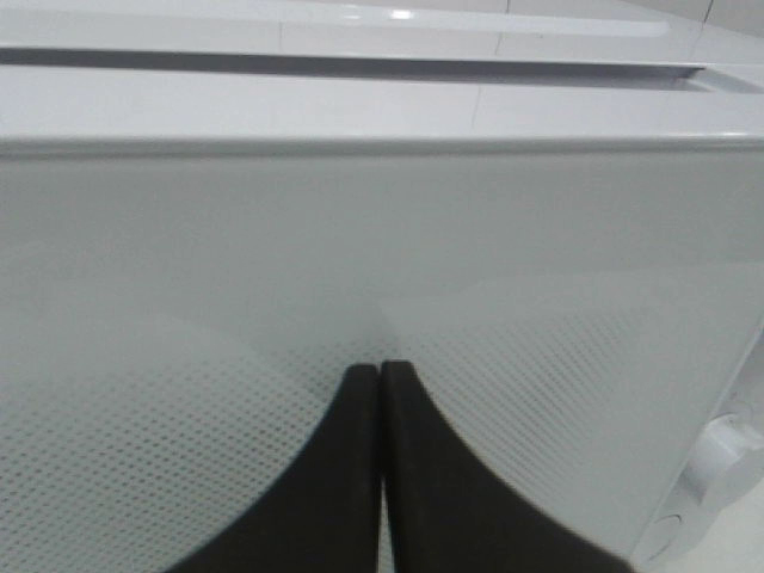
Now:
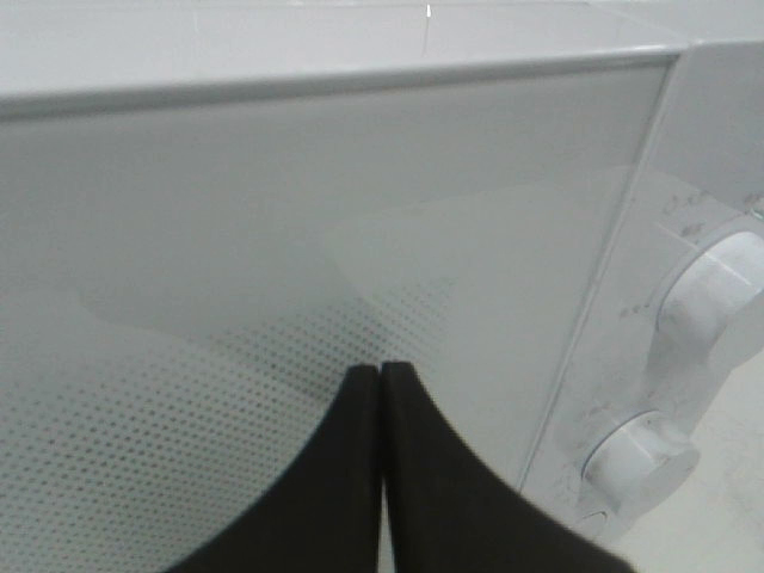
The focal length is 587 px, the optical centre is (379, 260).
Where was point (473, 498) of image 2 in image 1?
on the gripper
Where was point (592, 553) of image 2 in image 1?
on the gripper
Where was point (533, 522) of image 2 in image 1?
on the gripper
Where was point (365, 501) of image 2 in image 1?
on the gripper
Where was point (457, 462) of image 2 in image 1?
on the gripper
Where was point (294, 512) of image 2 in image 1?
on the gripper
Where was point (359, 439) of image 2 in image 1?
on the gripper
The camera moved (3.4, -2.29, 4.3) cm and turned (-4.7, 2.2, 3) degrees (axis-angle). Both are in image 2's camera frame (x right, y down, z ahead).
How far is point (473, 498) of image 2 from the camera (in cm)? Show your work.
Same point in image 1: it moves with the camera, so can't triangulate
Depth by eye ≈ 7.2 cm
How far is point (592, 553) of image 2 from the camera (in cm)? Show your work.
Same point in image 1: it moves with the camera, so can't triangulate
Depth by eye ≈ 5.9 cm
